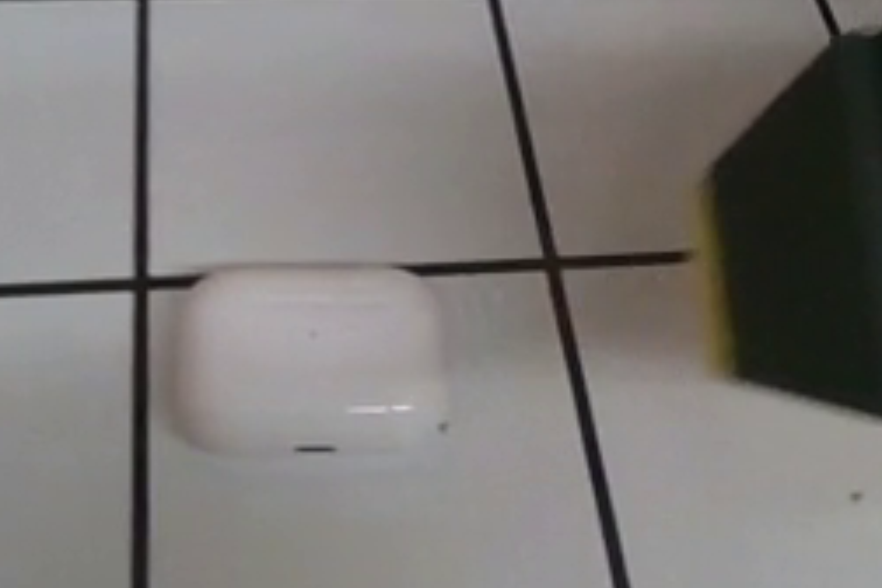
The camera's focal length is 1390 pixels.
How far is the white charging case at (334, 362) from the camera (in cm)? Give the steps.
Physical size ≈ 5.9 cm
Opposite edges: (173, 362), (442, 362)
Size in pixels = 442 − 173 = 269 px
Depth = focal length × physical size ÷ size in pixels = 1390 × 5.9 ÷ 269 = 30.5 cm
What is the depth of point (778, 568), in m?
0.298
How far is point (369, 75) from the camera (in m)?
0.378
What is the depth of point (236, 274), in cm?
31.4
